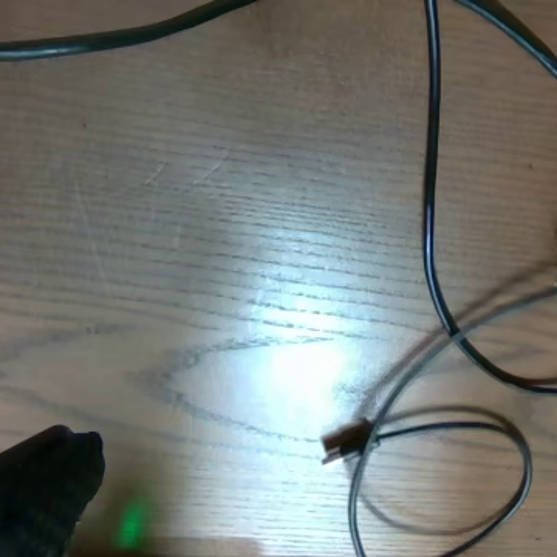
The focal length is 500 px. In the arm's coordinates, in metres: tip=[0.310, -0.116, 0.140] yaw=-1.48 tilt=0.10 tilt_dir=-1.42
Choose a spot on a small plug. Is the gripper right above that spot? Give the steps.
Small plug: at (342, 441)
Where the gripper would land: (301, 210)
Error right in the image ≈ 0.021 m
Error up in the image ≈ -0.145 m
Image right, in the arm's axes = (cos(yaw), sin(yaw)) = (cos(-1.48), sin(-1.48)) = (0.091, -0.996)
Image up, in the arm's axes = (-sin(yaw), cos(yaw)) = (0.996, 0.091)
Move = error right * image right + error up * image up = 0.021 * (0.091, -0.996) + (-0.145) * (0.996, 0.091) = (-0.143, -0.034) m
Target = tip + move = (0.310, -0.116) + (-0.143, -0.034) = (0.167, -0.150) m
Length of the move = sqrt((-0.143)^2 + (-0.034)^2) = 0.147 m
Lined up (within 0.02 m)? 0.147 >= 0.02, so no
